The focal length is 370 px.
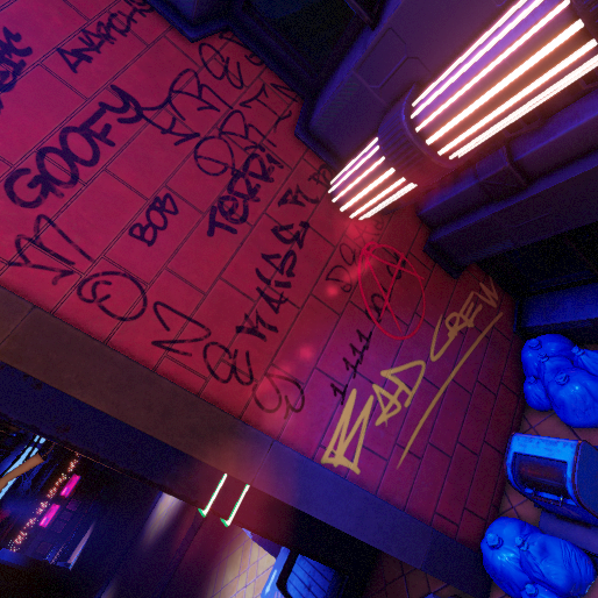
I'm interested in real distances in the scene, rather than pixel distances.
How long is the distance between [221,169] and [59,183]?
5.23ft

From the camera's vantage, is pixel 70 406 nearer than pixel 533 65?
No

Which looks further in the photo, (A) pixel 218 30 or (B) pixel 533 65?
(A) pixel 218 30

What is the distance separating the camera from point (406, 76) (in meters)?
3.78

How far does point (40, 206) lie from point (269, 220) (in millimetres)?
2230

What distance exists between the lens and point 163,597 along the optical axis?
42.5ft

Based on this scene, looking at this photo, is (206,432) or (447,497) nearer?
(206,432)

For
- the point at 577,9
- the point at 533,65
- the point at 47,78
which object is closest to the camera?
the point at 577,9

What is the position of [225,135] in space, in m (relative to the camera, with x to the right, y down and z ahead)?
(-0.85, -1.91, 4.55)

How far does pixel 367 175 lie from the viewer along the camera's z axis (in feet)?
14.3

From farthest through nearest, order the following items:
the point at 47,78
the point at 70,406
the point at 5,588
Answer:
the point at 5,588 → the point at 70,406 → the point at 47,78

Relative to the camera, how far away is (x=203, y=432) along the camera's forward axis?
142 inches

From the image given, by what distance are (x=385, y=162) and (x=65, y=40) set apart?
3447mm

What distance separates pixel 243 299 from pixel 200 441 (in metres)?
1.54

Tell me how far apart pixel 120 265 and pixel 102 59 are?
220cm

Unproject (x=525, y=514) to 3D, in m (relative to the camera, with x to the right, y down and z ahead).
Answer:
(3.17, 3.02, 4.88)

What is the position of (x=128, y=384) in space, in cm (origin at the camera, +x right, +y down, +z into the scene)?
(-154, 78, 345)

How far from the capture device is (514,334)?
240 inches

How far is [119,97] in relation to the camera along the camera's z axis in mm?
4120

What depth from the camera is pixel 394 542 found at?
4.23 metres

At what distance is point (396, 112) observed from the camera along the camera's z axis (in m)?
3.70

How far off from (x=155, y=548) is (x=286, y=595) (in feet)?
40.5

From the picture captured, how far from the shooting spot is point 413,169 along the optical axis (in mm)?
3833
